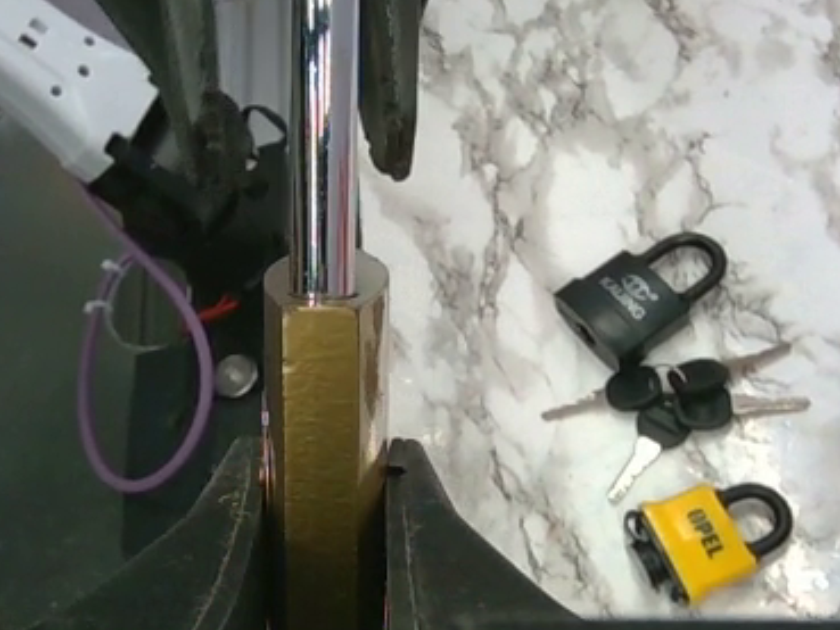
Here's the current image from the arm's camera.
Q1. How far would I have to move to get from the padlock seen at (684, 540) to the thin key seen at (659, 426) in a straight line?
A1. roughly 7.1 centimetres

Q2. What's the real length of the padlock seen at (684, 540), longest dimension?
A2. roughly 7.3 centimetres

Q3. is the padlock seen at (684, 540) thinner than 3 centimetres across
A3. no

